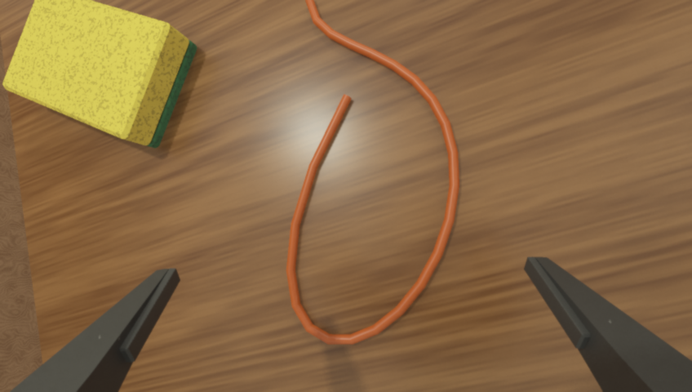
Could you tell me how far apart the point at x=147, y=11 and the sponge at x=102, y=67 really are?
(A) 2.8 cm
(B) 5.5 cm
B
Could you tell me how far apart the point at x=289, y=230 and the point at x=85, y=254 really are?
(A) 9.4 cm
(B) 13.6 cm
B
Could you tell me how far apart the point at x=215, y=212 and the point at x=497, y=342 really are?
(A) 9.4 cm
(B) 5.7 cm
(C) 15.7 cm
C
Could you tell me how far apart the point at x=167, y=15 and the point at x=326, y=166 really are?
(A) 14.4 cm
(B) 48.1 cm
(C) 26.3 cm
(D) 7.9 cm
A
